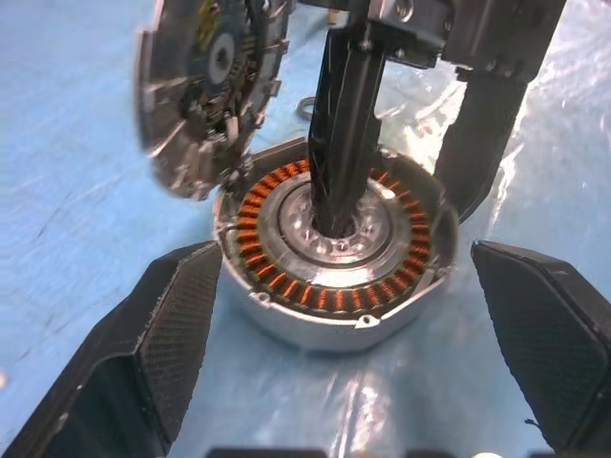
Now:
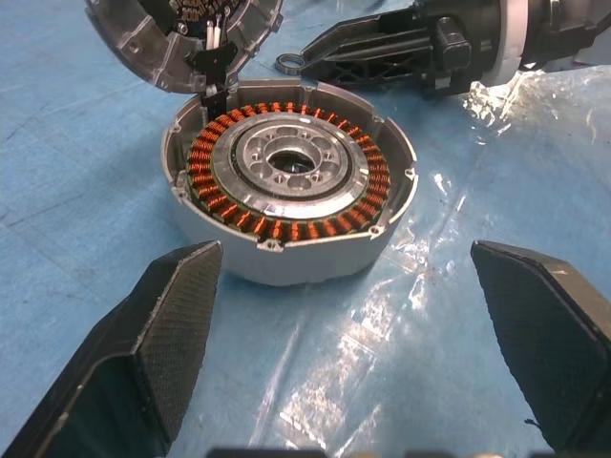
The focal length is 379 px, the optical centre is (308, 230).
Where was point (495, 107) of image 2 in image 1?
hidden
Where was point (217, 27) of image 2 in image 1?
[234, 116]
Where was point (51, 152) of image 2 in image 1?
[81, 244]
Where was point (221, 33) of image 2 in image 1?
[238, 121]
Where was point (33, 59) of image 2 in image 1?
[49, 146]
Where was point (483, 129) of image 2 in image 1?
hidden
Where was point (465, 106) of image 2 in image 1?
hidden
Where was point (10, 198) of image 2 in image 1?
[53, 301]
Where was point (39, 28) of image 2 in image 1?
[50, 110]
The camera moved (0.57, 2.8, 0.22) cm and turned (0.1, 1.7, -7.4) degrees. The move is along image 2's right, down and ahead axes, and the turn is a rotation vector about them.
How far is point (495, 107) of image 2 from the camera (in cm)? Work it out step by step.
Same point in image 1: hidden, so can't triangulate
Depth by eye ≈ 22.7 cm
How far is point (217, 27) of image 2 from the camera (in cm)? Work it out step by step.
Same point in image 1: (234, 116)
Lens distortion: small
With the camera's turn undone = (234, 116) rotated by (-0.1, -1.7, 7.4) degrees = (238, 107)
Disparity in y = 107 - 27 = 80 px
Pixels from centre = 107 - 230 = -123 px
Depth = (focal length × move down - pixels from centre × move ahead) / disparity = (379 × 2.8 - (-123) × 0.22) / 80 = (1061.2 - (-27.06)) / 80 = 1088.26 / 80 = 13.6 cm
